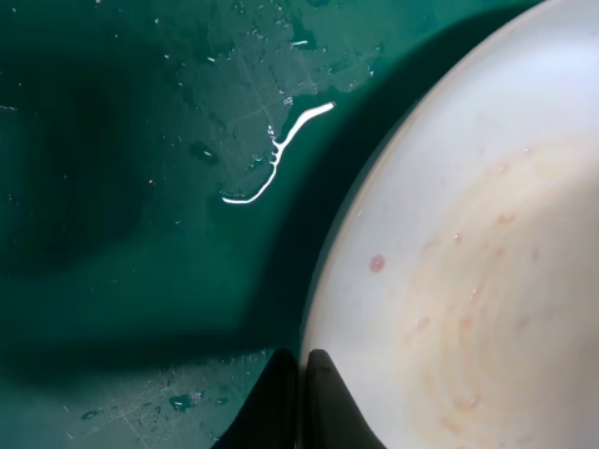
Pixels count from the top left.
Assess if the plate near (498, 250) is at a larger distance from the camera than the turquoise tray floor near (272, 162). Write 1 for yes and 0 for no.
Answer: 1
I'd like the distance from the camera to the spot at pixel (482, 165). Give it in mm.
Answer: about 109 millimetres
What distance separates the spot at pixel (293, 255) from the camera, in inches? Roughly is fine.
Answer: about 4 inches
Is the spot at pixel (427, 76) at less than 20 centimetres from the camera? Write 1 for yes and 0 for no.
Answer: 1
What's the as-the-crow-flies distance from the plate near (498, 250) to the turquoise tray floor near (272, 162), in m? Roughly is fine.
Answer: about 0.07 metres
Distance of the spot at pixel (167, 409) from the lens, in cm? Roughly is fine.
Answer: about 10 centimetres
